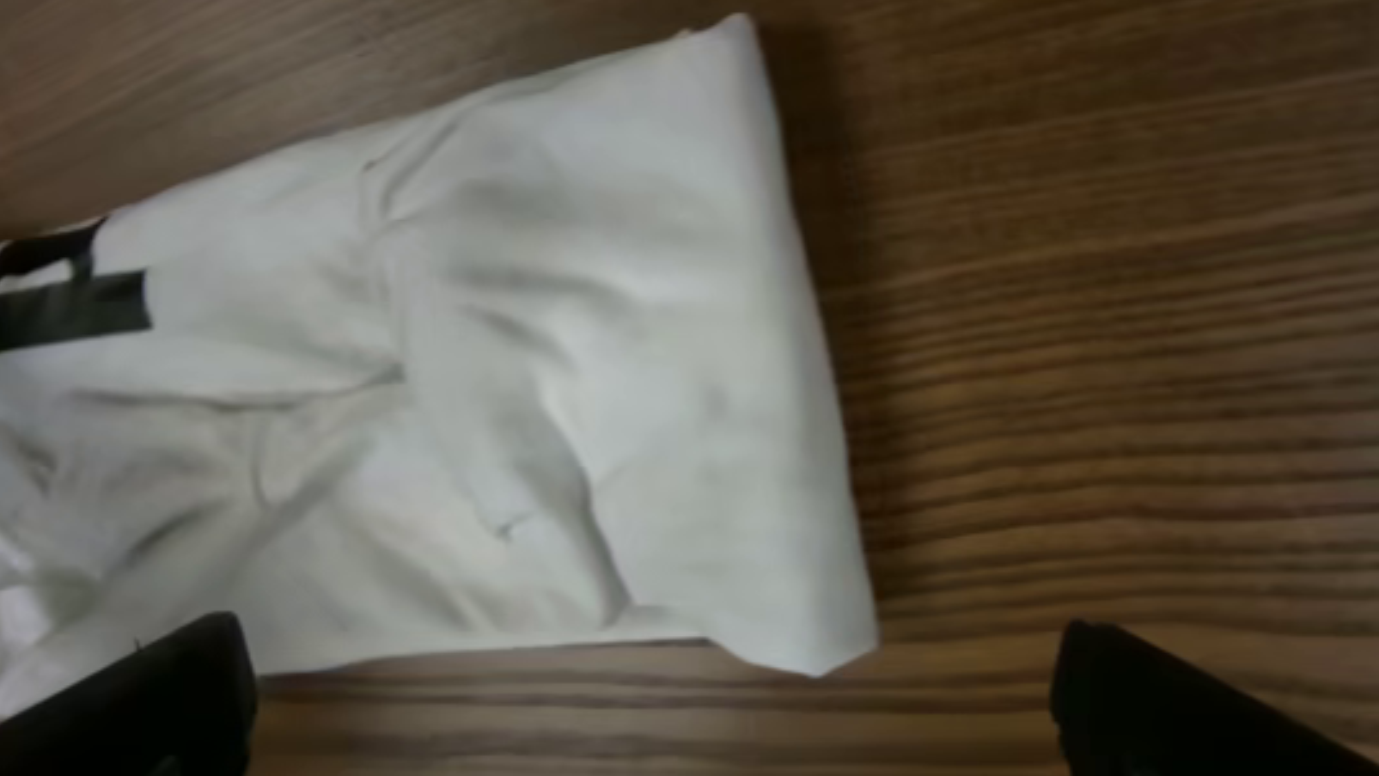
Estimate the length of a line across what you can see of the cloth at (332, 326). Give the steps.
Actual size ≈ 17.5 cm
Endpoints: (282, 150), (426, 651)
Size in pixels = √((426 − 282)² + (651 − 150)²) = 521 px
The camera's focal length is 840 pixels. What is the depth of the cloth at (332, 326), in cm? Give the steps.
Distance from the camera = focal length × actual size ÷ size in pixels = 840 × 17.5 ÷ 521 = 28.2 cm
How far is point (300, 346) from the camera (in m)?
0.267
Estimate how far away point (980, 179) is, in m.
0.203
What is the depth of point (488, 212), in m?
0.218
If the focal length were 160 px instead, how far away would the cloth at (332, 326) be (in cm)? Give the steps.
Distance from the camera = focal length × actual size ÷ size in pixels = 160 × 17.5 ÷ 521 = 5.4 cm
